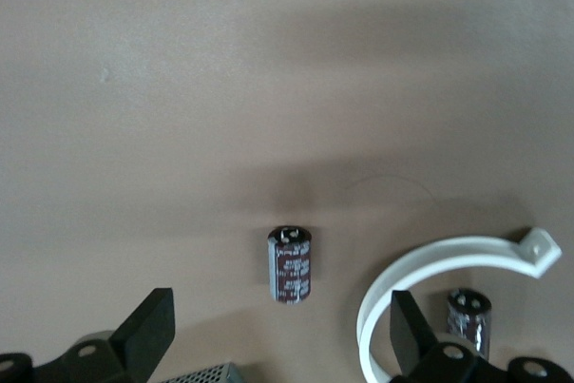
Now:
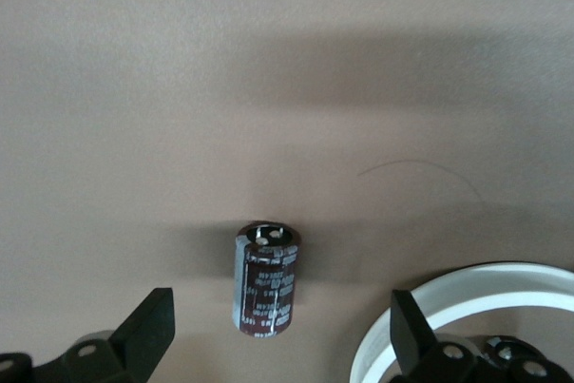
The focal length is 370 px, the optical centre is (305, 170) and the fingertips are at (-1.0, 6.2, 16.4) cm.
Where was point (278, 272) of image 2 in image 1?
[298, 259]
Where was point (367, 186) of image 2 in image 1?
[353, 195]
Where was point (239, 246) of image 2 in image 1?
[271, 245]
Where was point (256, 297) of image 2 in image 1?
[285, 277]
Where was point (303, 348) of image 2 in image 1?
[321, 309]
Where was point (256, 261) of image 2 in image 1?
[282, 254]
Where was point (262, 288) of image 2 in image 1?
[289, 271]
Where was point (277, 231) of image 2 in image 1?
[294, 232]
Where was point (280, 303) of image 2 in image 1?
[302, 279]
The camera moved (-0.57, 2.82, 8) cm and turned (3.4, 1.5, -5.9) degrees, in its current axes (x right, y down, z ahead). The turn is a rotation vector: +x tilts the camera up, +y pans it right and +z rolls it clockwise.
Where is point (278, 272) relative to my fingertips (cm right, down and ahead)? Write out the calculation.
Same point in image 1: (298, 259)
Lens distortion: small
Without the rotation = (298, 259) rotated by (-3.4, -1.5, 5.9) degrees = (278, 281)
Parallax in y = 281 − 272 = 9 px, too small to triangulate
Depth by eye ≈ 16.3 cm
Right of the camera = (x − centre x) × depth ÷ focal length = (278 − 305) × 16.3 ÷ 370 = -1.2 cm
Down from the camera = (y − centre y) × depth ÷ focal length = (272 − 170) × 16.3 ÷ 370 = 4.5 cm
From the fingertips = (right, down, depth) − fingertips = (-1.2, 4.5, 16.3) − (-1.0, 6.2, 16.4) = (-0.2, -1.7, -0.1) cm
Between the fingers? maybe
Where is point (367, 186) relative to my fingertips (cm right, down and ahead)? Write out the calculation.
Same point in image 1: (353, 195)
Lens distortion: small
Without the rotation = (353, 195) rotated by (-3.4, -1.5, 5.9) degrees = (339, 221)
Parallax in y = 221 − 186 = 35 px
Pixels from centre = 221 − 170 = 51 px
Depth = (focal length × move down − pixels from centre × move ahead) ÷ parallax = (370 × 2.82 − 51 × 8) ÷ 35 = (1043.4 − 408) ÷ 35 = 635.4 ÷ 35 = 18.2 cm
Right of the camera = (x − centre x) × depth ÷ focal length = (367 − 305) × 18.2 ÷ 370 = 3.0 cm
Down from the camera = (y − centre y) × depth ÷ focal length = (186 − 170) × 18.2 ÷ 370 = 0.8 cm
From the fingertips = (right, down, depth) − fingertips = (3.0, 0.8, 18.2) − (-1.0, 6.2, 16.4) = (4.0, -5.4, 1.8) cm
Between the fingers? no
